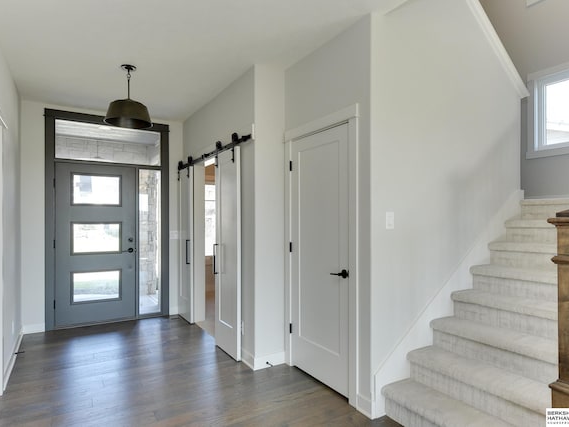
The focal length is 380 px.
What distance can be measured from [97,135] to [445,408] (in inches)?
203

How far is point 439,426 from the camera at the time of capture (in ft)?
7.48

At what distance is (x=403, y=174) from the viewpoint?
2.83 m

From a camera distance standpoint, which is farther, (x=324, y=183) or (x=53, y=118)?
(x=53, y=118)

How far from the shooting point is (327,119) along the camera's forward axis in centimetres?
306

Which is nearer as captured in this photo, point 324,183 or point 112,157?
point 324,183

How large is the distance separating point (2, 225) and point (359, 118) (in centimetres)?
304

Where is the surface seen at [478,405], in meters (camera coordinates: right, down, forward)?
(1.23, 1.22, 2.35)

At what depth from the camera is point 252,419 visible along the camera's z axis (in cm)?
266

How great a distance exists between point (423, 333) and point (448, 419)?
30.5 inches

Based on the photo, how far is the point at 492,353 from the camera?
2560mm

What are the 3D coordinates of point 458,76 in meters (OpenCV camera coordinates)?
(1.54, -1.21, 3.28)

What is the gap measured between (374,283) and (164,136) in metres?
4.15

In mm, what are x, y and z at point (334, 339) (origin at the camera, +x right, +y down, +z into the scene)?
(406, 1018, 3028)

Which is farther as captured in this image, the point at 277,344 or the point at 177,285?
the point at 177,285

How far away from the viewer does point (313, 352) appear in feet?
10.7

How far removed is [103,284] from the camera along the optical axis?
5262 millimetres

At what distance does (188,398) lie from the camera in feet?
9.79

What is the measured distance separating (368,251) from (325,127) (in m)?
1.10

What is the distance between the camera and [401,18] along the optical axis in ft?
9.38

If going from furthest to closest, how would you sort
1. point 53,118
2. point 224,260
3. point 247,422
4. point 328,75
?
point 53,118, point 224,260, point 328,75, point 247,422

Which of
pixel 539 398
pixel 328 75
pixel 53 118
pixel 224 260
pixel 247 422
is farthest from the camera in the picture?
pixel 53 118

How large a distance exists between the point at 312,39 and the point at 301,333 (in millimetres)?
2558
